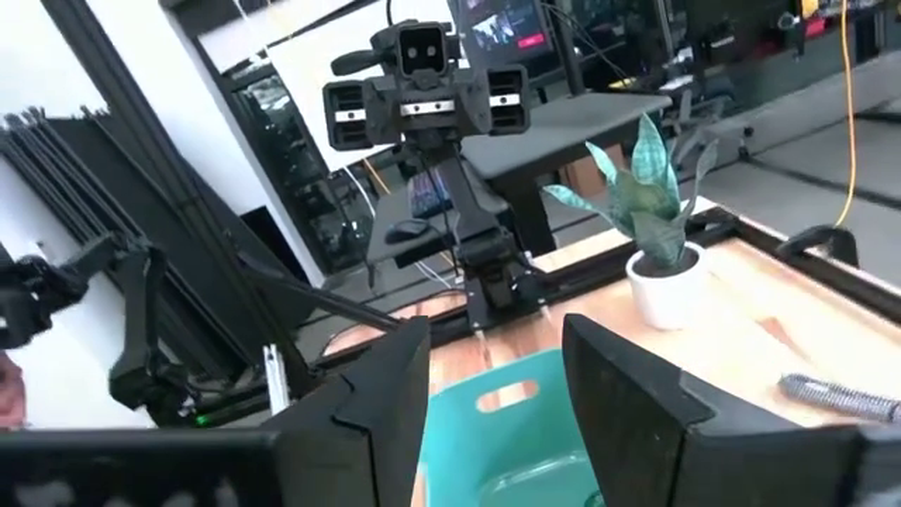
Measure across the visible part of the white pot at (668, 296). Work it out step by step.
Physical size ≈ 8.6 cm
Opposite edges: (632, 295), (705, 281)
Apparent size = √((705 - 632)² + (295 - 281)²) = 74 px
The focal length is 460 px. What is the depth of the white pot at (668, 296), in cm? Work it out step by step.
Depth = focal length · physical size / apparent size = 460 · 8.6 / 74 = 53.5 cm
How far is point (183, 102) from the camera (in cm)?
309.7
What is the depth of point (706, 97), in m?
3.115
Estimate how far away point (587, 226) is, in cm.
256.6
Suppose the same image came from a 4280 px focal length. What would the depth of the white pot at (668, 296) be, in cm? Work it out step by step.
Depth = focal length · physical size / apparent size = 4280 · 8.6 / 74 = 497.4 cm
